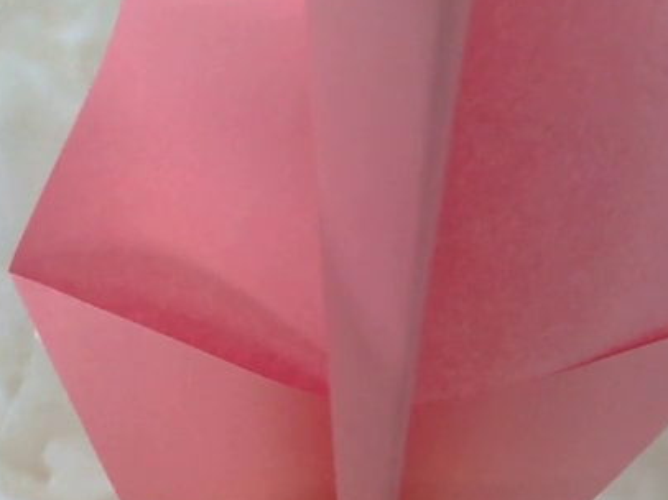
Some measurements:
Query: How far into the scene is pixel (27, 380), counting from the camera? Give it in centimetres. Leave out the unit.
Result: 14.5
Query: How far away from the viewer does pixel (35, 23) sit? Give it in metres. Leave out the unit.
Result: 0.147
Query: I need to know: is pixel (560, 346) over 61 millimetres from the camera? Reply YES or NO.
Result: YES.
